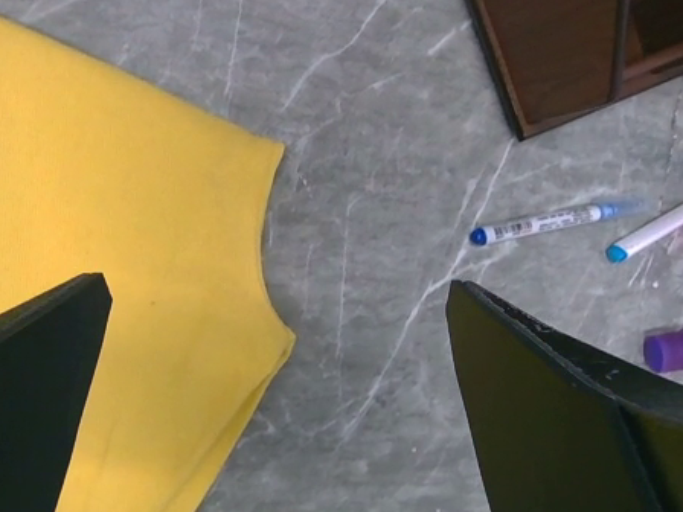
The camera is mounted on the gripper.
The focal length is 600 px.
Question: How far is the point at (61,16) from me, looking through this camera?
Answer: about 31.1 centimeters

Question: Does the camera see the point at (666,31) from a shorter distance than the point at (166,19)? Write 1 for yes and 0 for no.
Answer: 0

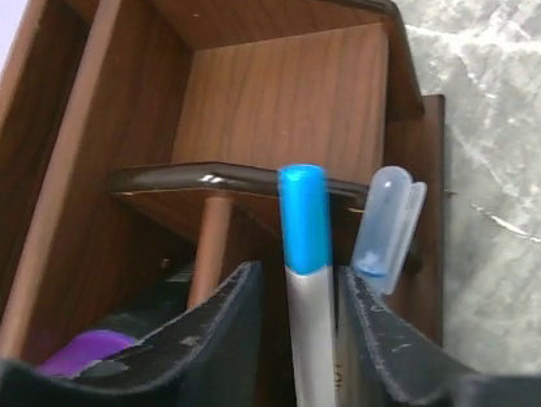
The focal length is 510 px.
Question: How far is the point at (192,3) from me, looking through this camera?
Answer: about 19.5 centimeters

Question: Does the camera see the point at (464,189) from a shorter distance than the point at (157,3)? Write 1 for yes and 0 for no.
Answer: 0

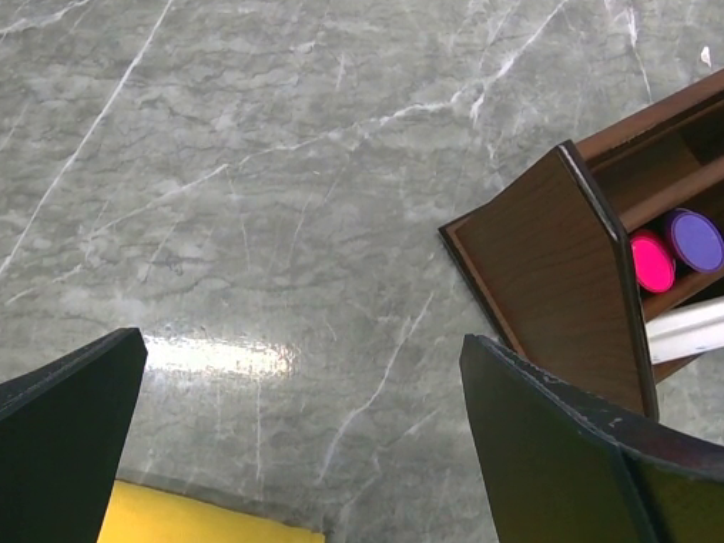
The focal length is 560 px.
Question: How far is the point at (150,218) from me, looking through this camera?
Answer: about 32.9 centimeters

Question: Does the camera see the point at (332,272) from a shorter distance than the point at (128,354)? Write 1 for yes and 0 for no.
Answer: 0

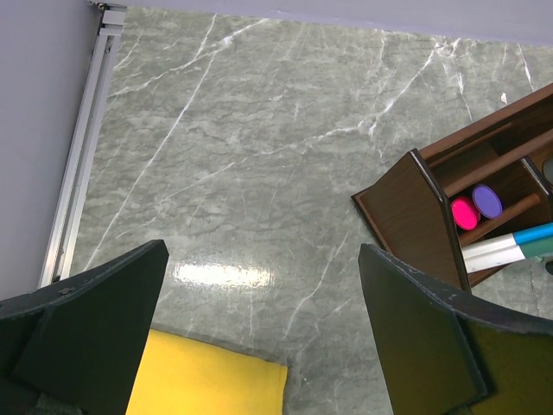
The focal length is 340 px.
Question: How far is the point at (357,391) from me, looking through this camera?
Answer: about 33.5 centimeters

Question: Does the camera see the point at (437,175) from a shorter distance than the point at (446,73)? Write 1 for yes and 0 for no.
Answer: 1

